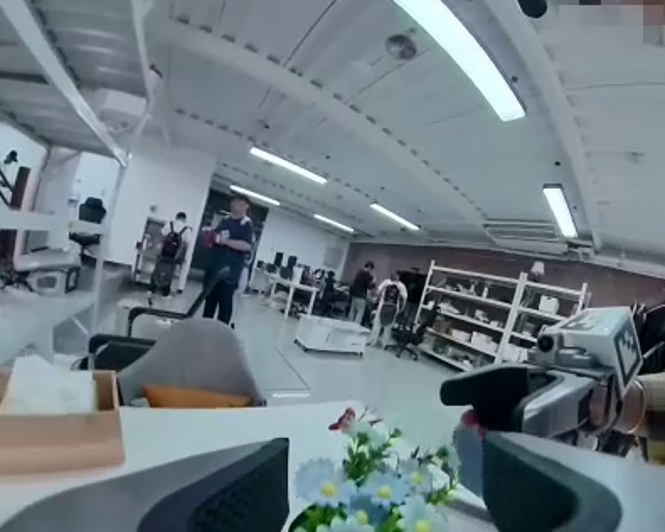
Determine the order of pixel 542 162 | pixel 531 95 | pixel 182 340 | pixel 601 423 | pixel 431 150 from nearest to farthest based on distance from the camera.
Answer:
pixel 601 423
pixel 182 340
pixel 531 95
pixel 542 162
pixel 431 150

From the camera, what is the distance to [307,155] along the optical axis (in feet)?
14.087

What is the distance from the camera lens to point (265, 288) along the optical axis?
17.479 feet

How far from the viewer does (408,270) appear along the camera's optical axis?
497.7cm

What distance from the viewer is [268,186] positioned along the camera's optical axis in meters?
5.535

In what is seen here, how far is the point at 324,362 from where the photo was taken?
315.7cm

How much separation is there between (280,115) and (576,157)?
3525 millimetres

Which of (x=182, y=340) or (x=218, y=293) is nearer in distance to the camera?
(x=182, y=340)

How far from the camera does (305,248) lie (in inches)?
208.29

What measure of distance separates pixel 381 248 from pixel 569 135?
3.926 meters

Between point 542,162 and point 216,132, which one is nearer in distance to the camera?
point 542,162

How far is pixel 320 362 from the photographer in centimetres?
314.3

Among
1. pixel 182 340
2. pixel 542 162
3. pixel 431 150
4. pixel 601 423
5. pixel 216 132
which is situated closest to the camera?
pixel 601 423

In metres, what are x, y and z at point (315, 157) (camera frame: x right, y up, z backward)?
(-0.312, 1.814, -4.263)

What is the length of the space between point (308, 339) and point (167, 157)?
4.460m

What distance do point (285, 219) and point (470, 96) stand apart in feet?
13.636

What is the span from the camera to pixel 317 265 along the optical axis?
5.200m

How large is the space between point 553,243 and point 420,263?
98.26 inches

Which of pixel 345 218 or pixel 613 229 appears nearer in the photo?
pixel 613 229

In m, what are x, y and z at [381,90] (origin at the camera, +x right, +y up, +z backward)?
(0.414, 1.787, -2.357)

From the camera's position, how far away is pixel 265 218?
5.507m

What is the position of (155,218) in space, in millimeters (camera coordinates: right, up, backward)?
(-3427, 1014, -4700)

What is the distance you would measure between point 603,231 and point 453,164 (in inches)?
96.15
